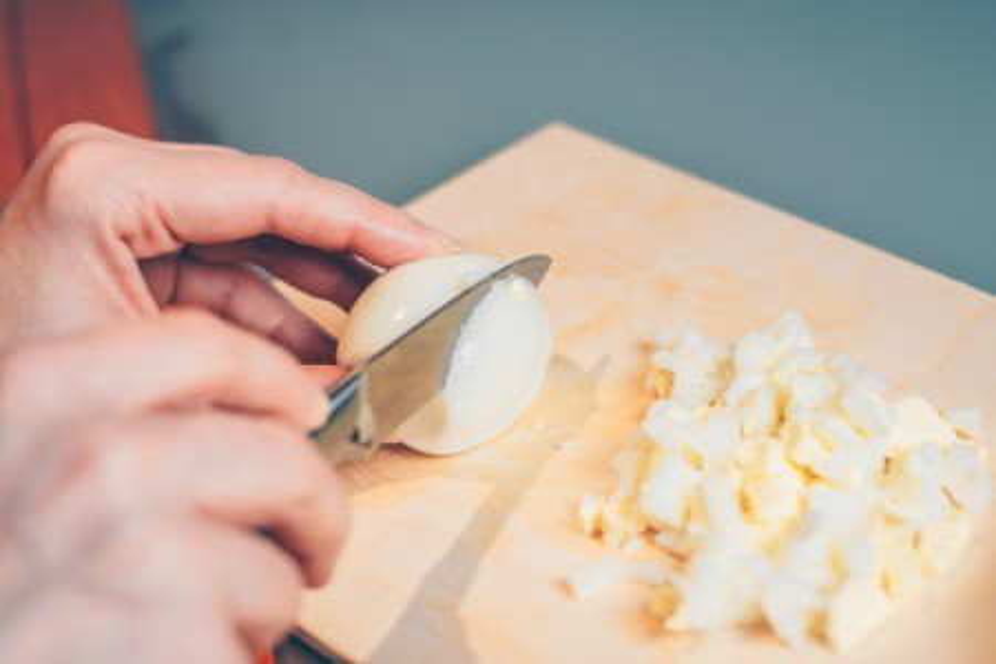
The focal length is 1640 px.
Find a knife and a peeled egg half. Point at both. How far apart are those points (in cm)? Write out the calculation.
Knife: pixel (406, 372), depth ≈ 40.1 cm
Peeled egg half: pixel (479, 348), depth ≈ 42.4 cm
Gap in the image plane ≈ 1.9 cm
Depth gap = 42.4 - 40.1 = 2.3 cm
Distance = √(gap in the image plane² + depth gap²) = √(1.9² + 2.3²) = 3.0 cm
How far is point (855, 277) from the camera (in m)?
0.478
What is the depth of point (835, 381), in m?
0.409
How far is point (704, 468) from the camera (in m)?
0.403
